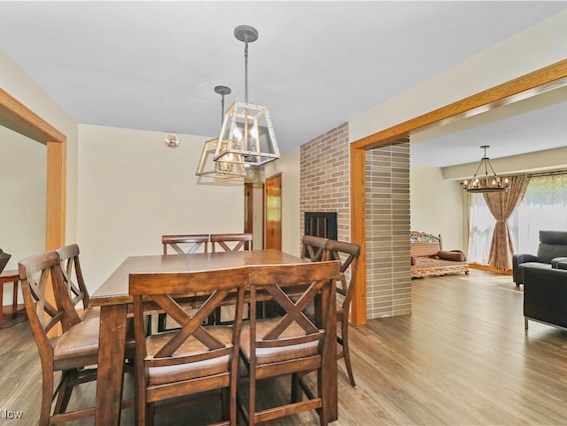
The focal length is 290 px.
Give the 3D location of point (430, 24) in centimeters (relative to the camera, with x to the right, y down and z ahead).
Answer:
(89, -113, 175)

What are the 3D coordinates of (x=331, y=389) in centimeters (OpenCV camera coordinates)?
(26, 96, 158)

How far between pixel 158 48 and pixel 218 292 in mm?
1733

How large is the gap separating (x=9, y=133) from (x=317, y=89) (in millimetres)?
3864

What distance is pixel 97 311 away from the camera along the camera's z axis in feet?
6.63

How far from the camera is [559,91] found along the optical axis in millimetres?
2703

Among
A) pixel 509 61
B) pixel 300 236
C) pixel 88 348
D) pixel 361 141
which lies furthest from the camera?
pixel 300 236

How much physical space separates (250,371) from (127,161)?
3438 millimetres

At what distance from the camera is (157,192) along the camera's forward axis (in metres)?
4.02

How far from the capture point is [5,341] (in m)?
2.83

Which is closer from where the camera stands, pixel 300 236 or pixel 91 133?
pixel 91 133

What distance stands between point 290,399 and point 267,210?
15.6 ft

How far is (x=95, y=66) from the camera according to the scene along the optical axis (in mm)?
2256

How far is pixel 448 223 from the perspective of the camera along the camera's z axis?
757 centimetres

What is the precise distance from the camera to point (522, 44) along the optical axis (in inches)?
70.6

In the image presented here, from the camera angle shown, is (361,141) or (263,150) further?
(263,150)

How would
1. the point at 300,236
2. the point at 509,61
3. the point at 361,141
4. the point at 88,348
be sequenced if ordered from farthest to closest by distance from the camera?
the point at 300,236 → the point at 361,141 → the point at 509,61 → the point at 88,348

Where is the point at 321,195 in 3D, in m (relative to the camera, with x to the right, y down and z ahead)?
(0.54, -0.25, 4.12)

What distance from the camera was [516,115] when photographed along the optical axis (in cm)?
343

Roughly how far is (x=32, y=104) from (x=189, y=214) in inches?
82.0

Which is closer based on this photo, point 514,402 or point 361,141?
point 514,402

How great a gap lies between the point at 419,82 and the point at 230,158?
1.74 m

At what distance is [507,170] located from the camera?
614cm
